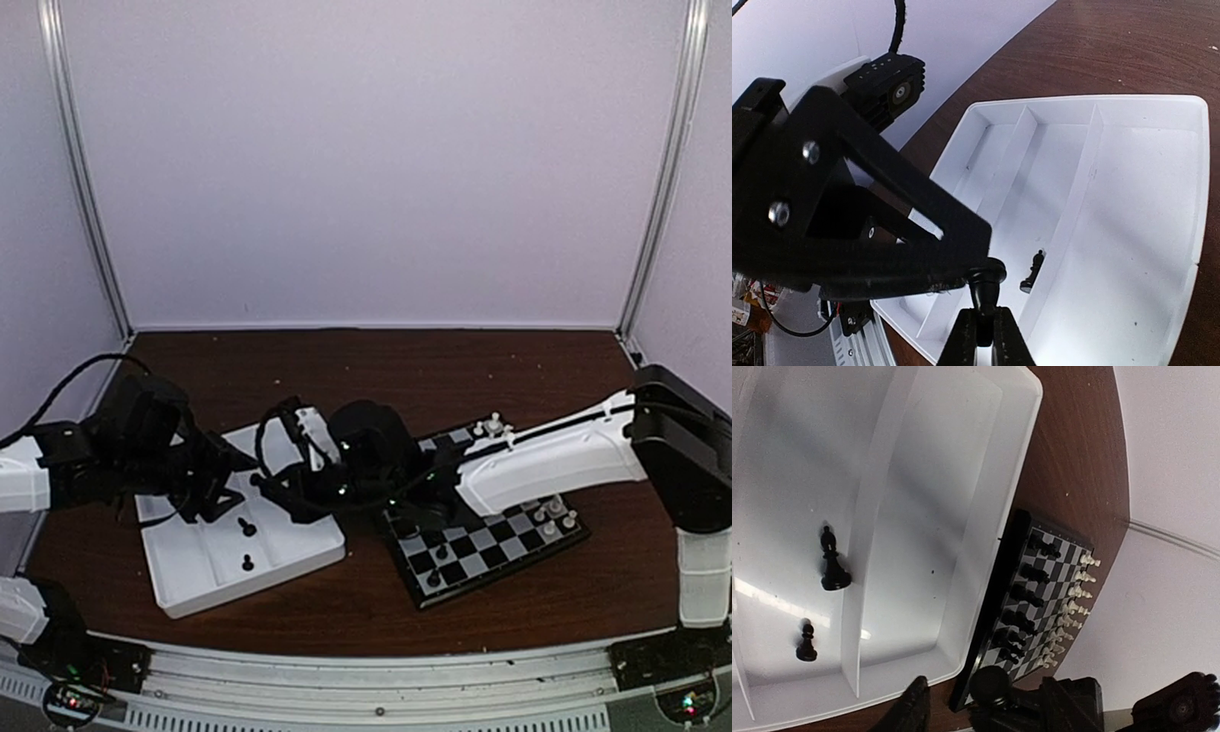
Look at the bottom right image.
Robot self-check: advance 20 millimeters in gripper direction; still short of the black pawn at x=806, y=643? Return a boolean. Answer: True
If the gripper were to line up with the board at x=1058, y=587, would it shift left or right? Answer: Right
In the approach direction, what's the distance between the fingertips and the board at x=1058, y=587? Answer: 11.3 inches
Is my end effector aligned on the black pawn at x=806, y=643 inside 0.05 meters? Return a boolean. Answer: False
